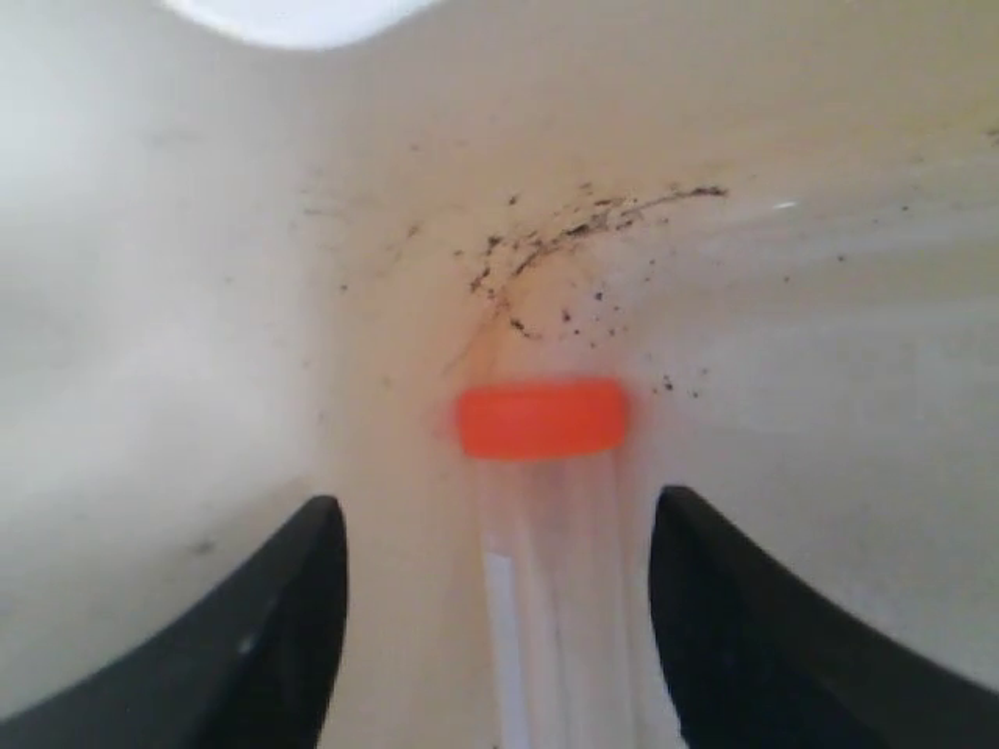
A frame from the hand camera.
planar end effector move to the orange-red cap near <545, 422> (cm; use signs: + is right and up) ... +1.0, +0.3
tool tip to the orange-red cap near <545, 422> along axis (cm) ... 3.6
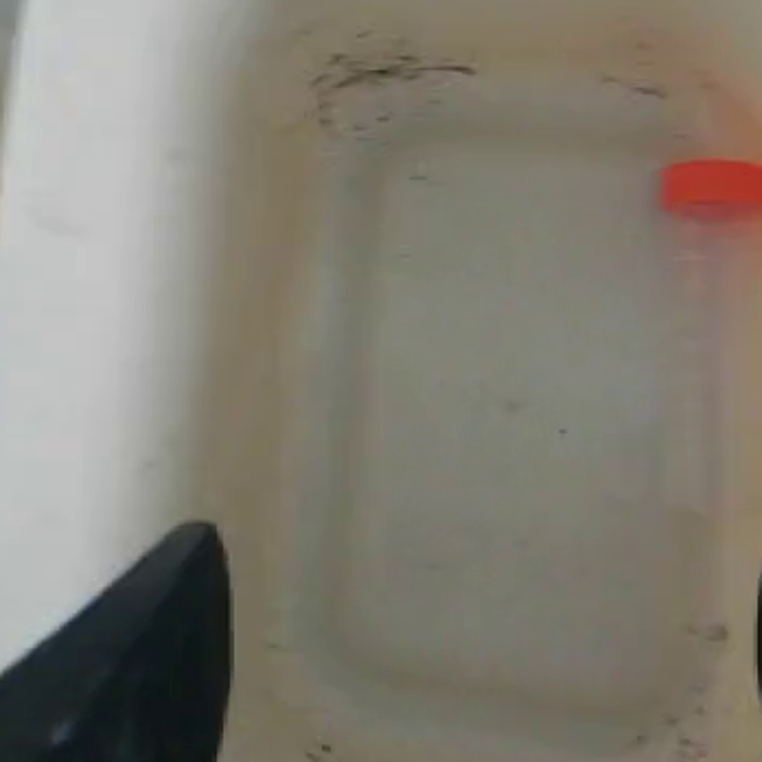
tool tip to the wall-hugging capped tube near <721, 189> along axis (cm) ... 20.8
